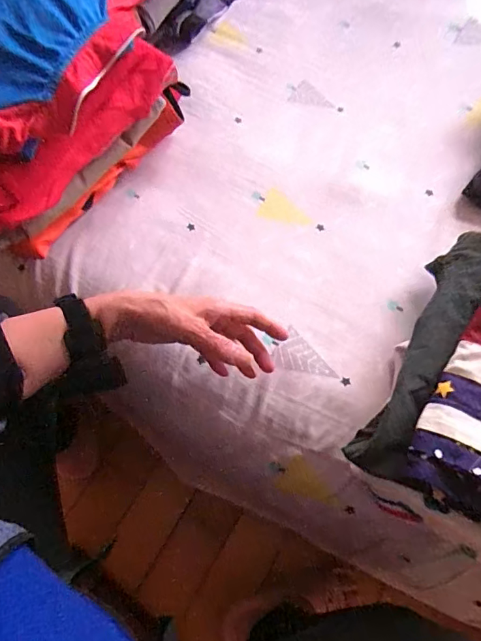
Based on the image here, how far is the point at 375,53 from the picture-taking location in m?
0.738

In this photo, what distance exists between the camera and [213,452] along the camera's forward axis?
1.814ft

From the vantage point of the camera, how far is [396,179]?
0.649 meters

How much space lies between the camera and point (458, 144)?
0.662 metres

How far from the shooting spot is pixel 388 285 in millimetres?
574

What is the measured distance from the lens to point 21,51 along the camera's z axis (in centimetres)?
42.9

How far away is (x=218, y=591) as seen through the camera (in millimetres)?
746

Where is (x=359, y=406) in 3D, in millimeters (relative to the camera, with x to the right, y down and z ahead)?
(131, 97, 507)

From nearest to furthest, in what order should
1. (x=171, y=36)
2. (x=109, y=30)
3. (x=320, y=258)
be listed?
1. (x=109, y=30)
2. (x=320, y=258)
3. (x=171, y=36)

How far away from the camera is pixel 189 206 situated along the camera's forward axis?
0.606 m

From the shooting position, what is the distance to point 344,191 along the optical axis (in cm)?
63.4

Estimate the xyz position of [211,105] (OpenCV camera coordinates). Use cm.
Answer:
(-4.6, -32.2, 68.4)

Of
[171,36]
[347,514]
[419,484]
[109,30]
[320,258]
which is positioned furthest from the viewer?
[171,36]

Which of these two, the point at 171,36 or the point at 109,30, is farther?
the point at 171,36

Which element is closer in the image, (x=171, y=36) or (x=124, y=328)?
(x=124, y=328)

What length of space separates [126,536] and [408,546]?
1.657 feet

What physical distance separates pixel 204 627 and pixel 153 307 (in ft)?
1.974

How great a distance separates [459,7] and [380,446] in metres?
0.717

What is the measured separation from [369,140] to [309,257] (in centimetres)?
22.2

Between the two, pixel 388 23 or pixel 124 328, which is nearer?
pixel 124 328

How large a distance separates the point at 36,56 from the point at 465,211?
53.7cm

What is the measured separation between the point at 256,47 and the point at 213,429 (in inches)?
23.65

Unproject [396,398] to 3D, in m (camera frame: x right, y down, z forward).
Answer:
(0.149, 0.076, 0.444)
